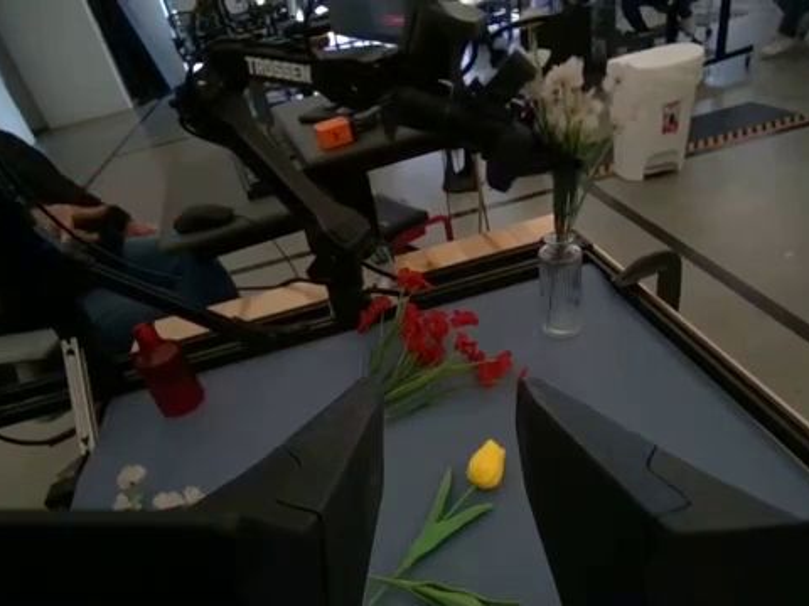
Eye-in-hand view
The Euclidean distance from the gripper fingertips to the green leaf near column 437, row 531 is 43 cm.
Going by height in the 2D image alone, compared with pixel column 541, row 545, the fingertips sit higher.
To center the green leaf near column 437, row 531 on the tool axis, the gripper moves 2 cm right and 31 cm down.
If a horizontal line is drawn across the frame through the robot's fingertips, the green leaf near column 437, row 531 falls below it.
